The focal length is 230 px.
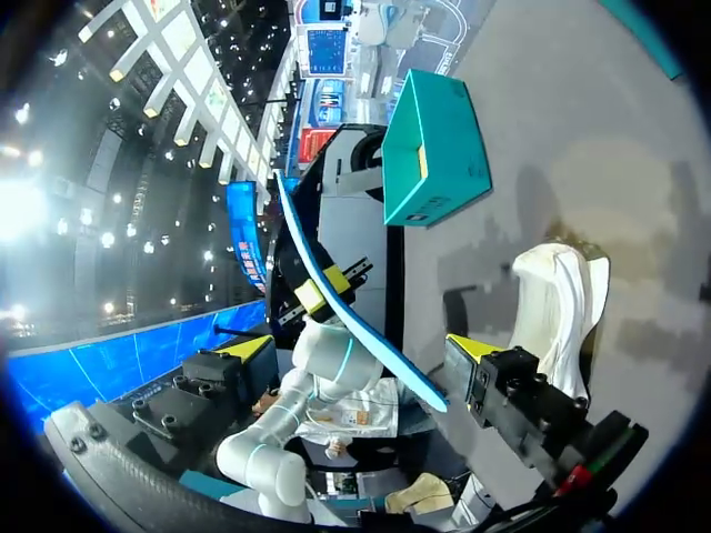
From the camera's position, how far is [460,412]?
17.09 inches

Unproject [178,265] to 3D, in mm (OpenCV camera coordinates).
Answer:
(-4438, 241, 4491)

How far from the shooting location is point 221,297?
6.055 m

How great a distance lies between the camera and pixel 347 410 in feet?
3.493

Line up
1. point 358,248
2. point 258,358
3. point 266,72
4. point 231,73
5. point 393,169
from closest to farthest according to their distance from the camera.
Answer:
point 258,358, point 393,169, point 358,248, point 231,73, point 266,72

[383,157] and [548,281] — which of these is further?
[383,157]

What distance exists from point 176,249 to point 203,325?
88.58 inches

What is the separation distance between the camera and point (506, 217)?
1.158 feet

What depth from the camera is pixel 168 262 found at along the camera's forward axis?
418.8cm

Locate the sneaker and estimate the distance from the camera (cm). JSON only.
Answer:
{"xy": [556, 301], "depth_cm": 16.9}

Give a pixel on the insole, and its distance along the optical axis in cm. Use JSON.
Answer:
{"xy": [346, 312], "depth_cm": 16.4}

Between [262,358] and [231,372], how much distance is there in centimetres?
2.4

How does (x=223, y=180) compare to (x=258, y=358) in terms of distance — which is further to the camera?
(x=223, y=180)

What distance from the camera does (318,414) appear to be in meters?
1.044

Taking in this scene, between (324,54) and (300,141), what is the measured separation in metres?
2.825

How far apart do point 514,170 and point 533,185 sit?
0.055 meters

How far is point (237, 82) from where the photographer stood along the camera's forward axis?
5.039 m

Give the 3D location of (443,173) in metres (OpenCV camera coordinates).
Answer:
(0.145, -0.143, 0.376)

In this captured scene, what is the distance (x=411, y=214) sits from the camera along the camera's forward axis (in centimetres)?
60.1
